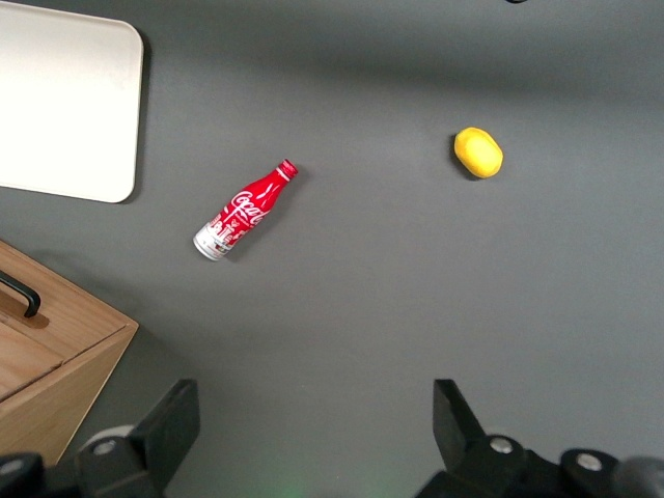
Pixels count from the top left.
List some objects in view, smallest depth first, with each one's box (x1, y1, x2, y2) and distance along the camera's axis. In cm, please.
wooden box: [0, 242, 138, 465]; 49.5 cm
yellow lemon: [454, 128, 503, 178]; 58.1 cm
red Coca-Cola bottle: [193, 160, 298, 260]; 59.4 cm
white tray: [0, 1, 143, 202]; 60.0 cm

